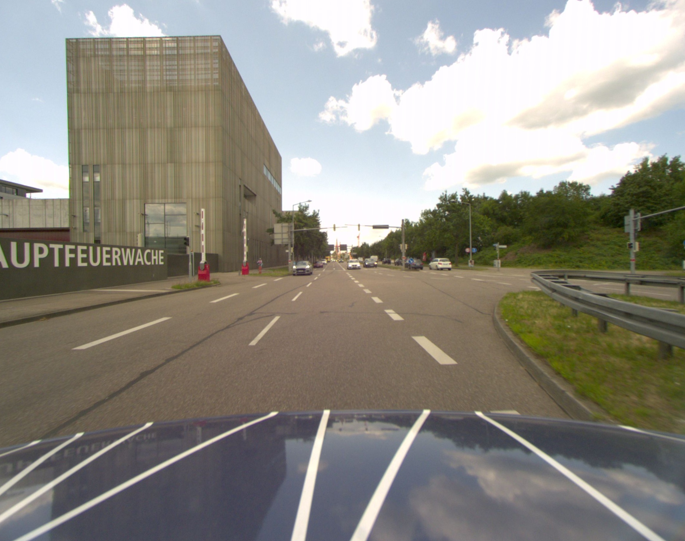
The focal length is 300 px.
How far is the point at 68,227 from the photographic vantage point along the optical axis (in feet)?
107

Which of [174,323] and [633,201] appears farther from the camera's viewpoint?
[633,201]

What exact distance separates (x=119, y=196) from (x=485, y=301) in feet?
127

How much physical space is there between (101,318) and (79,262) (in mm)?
7728

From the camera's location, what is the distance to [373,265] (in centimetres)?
4676

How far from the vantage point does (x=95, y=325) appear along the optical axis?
26.0 feet

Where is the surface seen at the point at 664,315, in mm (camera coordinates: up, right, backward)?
(-978, 7055, -6947)

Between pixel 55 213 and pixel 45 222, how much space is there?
5.19ft

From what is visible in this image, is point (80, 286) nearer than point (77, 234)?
Yes

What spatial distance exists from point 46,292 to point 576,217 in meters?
55.4

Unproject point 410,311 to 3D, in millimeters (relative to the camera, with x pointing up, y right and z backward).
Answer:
(-1280, 2109, -9458)

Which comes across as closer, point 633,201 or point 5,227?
point 5,227

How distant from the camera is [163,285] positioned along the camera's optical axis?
17944 millimetres

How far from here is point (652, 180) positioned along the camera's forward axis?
4394cm

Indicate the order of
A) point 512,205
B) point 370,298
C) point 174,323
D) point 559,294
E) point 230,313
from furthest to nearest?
point 512,205
point 370,298
point 230,313
point 174,323
point 559,294

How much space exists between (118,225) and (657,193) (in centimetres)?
6999

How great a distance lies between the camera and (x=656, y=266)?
121 ft

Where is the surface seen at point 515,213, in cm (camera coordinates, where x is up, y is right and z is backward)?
(1130, 3402, -6043)

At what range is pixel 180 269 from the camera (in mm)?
24859

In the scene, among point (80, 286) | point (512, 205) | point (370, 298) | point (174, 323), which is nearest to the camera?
point (174, 323)

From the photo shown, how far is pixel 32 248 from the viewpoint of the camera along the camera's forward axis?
458 inches

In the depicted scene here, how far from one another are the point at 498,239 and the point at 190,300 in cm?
5548

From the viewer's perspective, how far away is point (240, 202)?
39.2 metres
